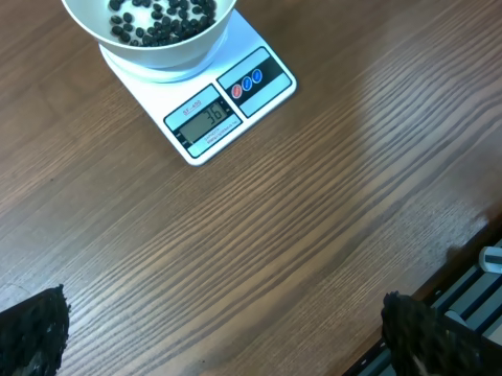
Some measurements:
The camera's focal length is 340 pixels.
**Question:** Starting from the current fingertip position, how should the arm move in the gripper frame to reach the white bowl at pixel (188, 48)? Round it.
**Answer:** left: 4 cm, then up: 5 cm, then forward: 25 cm

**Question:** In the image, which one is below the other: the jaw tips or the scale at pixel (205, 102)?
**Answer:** the jaw tips

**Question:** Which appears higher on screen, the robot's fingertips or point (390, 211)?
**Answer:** point (390, 211)

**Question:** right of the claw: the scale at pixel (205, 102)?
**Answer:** nope

